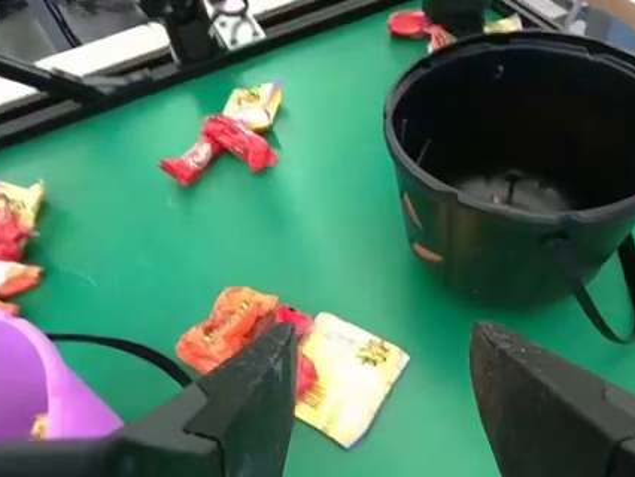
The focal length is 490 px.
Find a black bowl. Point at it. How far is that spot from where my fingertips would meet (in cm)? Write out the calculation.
Where the fingertips would meet: pixel (383, 347), depth: about 10.9 cm
Black bowl: pixel (538, 149), depth: about 39.3 cm
Forward = object depth - fingertip depth = 39.3 - 10.9 = 28.4 cm
Right of the fingertips: about 15.4 cm
Down from the fingertips: about -11.2 cm
Straight-line distance = sqrt(forward^2 + right^2 + down^2) = sqrt(28.4^2 + 15.4^2 + (-11.2)^2) = 34.2 cm
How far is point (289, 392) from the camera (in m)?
0.101
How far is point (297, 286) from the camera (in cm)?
40.2
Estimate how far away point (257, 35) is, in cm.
61.1
